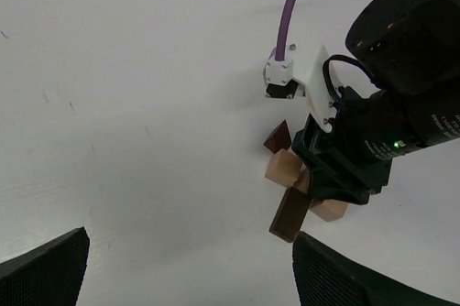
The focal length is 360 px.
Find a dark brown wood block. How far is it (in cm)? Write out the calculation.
Pixel: (296, 202)
Endpoints: (280, 238), (300, 191)
Size in pixels = sqrt((300 - 280)^2 + (238 - 191)^2) = 51 px
True size: about 6.0 cm
Depth = focal length * true size / size in pixels = 360 * 6.0 / 51 = 42.4 cm
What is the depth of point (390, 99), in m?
0.279
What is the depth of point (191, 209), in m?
0.398
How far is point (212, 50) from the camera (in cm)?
45.9
